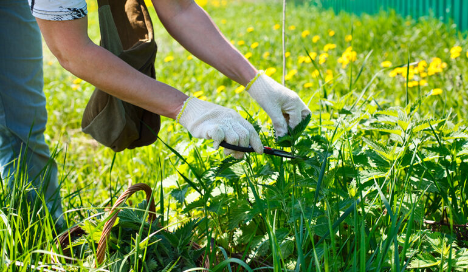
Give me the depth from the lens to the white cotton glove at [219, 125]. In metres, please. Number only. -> 1.39
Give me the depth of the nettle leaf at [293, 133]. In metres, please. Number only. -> 1.45
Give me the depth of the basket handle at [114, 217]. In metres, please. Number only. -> 1.29
